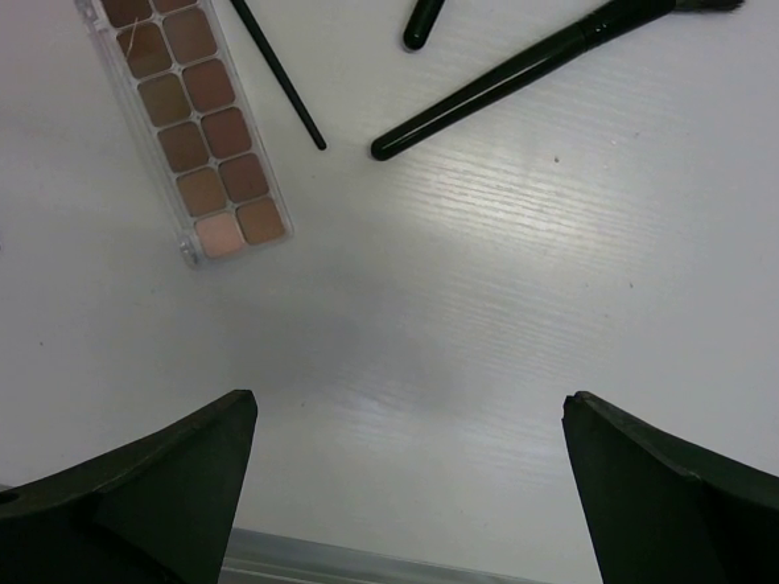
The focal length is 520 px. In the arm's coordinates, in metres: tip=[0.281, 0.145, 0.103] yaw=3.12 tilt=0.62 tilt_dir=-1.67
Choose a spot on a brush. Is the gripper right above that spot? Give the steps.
Brush: at (514, 82)
Where the gripper would land: (397, 309)
Error right in the image ≈ 0.055 m
Error up in the image ≈ 0.107 m
Image right, in the arm's axes = (cos(yaw), sin(yaw)) = (cos(3.12), sin(3.12)) = (-1.000, 0.022)
Image up, in the arm's axes = (-sin(yaw), cos(yaw)) = (-0.022, -1.000)
Move = error right × image right + error up × image up = 0.055 × (-1.000, 0.022) + 0.107 × (-0.022, -1.000) = (-0.057, -0.106) m
Target = tip + move = (0.281, 0.145) + (-0.057, -0.106) = (0.224, 0.039) m
Distance to move = √((-0.057)² + (-0.106)²) = 0.120 m
Lined up (within 0.02 m)? 0.120 ≥ 0.02, so no
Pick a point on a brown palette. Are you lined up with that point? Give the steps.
Brown palette: at (190, 119)
Where the gripper would land: (397, 309)
Error right in the image ≈ -0.093 m
Error up in the image ≈ 0.092 m
Image right, in the arm's axes = (cos(yaw), sin(yaw)) = (cos(3.12), sin(3.12)) = (-1.000, 0.022)
Image up, in the arm's axes = (-sin(yaw), cos(yaw)) = (-0.022, -1.000)
Move = error right × image right + error up × image up = -0.093 × (-1.000, 0.022) + 0.092 × (-0.022, -1.000) = (0.091, -0.094) m
Target = tip + move = (0.281, 0.145) + (0.091, -0.094) = (0.372, 0.051) m
Distance to move = √(0.091² + (-0.094)²) = 0.131 m
Lined up (within 0.02 m)? 0.131 ≥ 0.02, so no
